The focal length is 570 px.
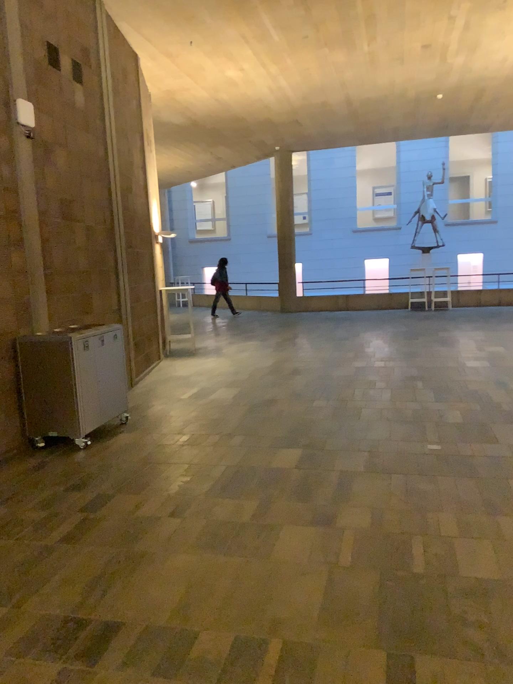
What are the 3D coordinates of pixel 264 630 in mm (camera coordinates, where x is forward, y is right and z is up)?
(2385, 39, -1245)

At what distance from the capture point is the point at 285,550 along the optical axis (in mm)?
3045

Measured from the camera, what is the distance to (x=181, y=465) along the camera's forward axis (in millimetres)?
4379

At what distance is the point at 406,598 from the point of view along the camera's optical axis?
2.56 meters

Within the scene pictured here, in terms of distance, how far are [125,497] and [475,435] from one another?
282cm

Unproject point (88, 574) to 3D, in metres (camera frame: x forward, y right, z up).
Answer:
(2.88, -0.85, -1.22)

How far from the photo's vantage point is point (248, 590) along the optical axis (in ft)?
8.81

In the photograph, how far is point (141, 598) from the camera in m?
2.66

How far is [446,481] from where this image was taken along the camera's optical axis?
3.85 meters

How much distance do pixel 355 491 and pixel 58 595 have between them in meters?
1.92

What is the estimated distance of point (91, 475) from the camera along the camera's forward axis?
427 cm

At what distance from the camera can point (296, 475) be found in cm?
407

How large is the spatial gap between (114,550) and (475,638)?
1859 millimetres

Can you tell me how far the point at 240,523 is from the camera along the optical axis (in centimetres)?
338

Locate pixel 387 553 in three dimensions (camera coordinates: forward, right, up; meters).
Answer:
(2.96, 0.69, -1.14)
